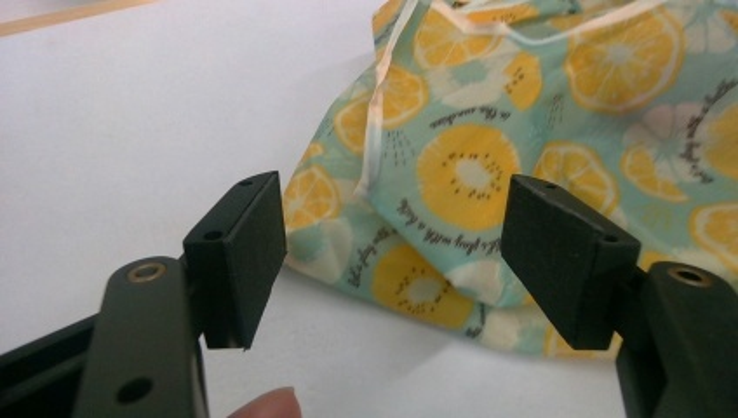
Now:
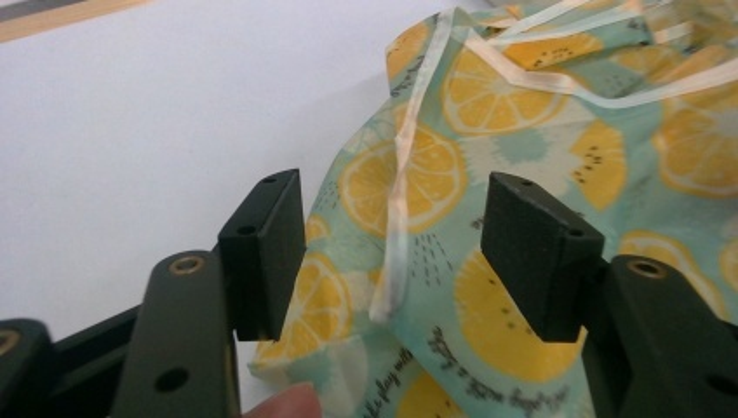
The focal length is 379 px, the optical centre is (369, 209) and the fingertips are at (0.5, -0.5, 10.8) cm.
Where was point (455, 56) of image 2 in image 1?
[423, 15]
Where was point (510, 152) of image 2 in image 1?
[461, 77]
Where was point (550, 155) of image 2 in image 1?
[489, 77]
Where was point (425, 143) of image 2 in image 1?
[399, 76]
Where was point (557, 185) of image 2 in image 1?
[493, 96]
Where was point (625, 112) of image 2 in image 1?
[542, 46]
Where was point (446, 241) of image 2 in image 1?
[411, 136]
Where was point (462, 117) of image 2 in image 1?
[427, 58]
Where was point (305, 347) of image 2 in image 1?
[303, 223]
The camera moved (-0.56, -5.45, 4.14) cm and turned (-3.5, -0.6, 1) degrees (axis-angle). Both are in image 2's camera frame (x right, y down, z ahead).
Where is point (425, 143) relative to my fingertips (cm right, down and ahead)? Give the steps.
Match in image 1: (399, 76)
Lens distortion: small
Without the rotation = (399, 76) rotated by (3.5, 0.6, -1) degrees = (401, 49)
Disparity in y = 49 − 143 = -94 px
Pixels from centre = 49 − 209 = -160 px
Depth = (focal length × move down − pixels from centre × move ahead) ÷ disparity = (379 × (-5.45) − (-160) × 4.14) ÷ (-94) = (-2065.55 − (-662.4)) ÷ (-94) = -1403.15 ÷ (-94) = 14.9 cm
Right of the camera = (x − centre x) × depth ÷ focal length = (425 − 369) × 14.9 ÷ 379 = 2.2 cm
Down from the camera = (y − centre y) × depth ÷ focal length = (143 − 209) × 14.9 ÷ 379 = -2.6 cm
Offset = (right, down, depth) − fingertips = (2.2, -2.6, 14.9) − (0.5, -0.5, 10.8) = (1.7, -2.1, 4.1) cm
Between the fingers? no
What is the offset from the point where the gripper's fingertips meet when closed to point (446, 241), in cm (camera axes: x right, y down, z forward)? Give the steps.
Match in image 1: (411, 136)
Lens distortion: small
Without the rotation = (411, 136) rotated by (3.5, 0.6, -1) degrees = (414, 111)
Disparity in y = 111 − 241 = -130 px
Pixels from centre = 111 − 209 = -98 px
Depth = (focal length × move down − pixels from centre × move ahead) ÷ disparity = (379 × (-5.45) − (-98) × 4.14) ÷ (-130) = (-2065.55 − (-405.72)) ÷ (-130) = -1659.83 ÷ (-130) = 12.8 cm
Right of the camera = (x − centre x) × depth ÷ focal length = (446 − 369) × 12.8 ÷ 379 = 2.6 cm
Down from the camera = (y − centre y) × depth ÷ focal length = (241 − 209) × 12.8 ÷ 379 = 1.1 cm
Offset = (right, down, depth) − fingertips = (2.6, 1.1, 12.8) − (0.5, -0.5, 10.8) = (2.1, 1.6, 2.0) cm
Between the fingers? no
